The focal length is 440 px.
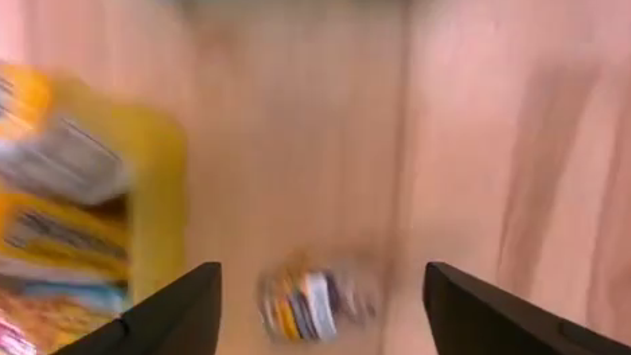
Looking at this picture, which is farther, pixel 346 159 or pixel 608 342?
pixel 346 159

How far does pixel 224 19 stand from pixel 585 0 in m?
0.171

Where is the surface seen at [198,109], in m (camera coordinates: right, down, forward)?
(-0.065, -0.037, 0.240)

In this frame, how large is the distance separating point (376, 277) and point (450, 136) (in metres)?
0.085

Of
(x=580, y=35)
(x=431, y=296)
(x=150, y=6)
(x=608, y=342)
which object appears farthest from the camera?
(x=150, y=6)

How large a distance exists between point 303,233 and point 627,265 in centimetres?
16.4

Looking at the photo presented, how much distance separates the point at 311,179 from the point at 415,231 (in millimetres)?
62

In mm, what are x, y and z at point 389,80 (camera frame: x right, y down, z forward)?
(37, -49, 224)

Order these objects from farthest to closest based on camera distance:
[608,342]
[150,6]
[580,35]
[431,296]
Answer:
[150,6]
[580,35]
[431,296]
[608,342]

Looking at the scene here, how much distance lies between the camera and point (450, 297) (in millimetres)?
93

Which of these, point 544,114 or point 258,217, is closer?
point 544,114

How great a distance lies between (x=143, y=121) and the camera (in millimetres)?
201

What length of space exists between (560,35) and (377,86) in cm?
8.5

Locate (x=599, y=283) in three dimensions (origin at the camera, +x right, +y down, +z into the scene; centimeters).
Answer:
(14.4, 5.4, 22.6)

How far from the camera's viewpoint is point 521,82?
0.711ft

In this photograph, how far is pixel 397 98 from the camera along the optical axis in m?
0.225

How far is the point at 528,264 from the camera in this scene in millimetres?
230

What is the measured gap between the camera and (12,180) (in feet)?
0.493

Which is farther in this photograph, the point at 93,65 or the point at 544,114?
the point at 93,65

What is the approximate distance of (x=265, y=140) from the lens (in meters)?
0.237

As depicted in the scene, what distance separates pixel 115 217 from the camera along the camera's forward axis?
0.207m

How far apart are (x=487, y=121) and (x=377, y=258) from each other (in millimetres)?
90

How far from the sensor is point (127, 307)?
0.220 metres
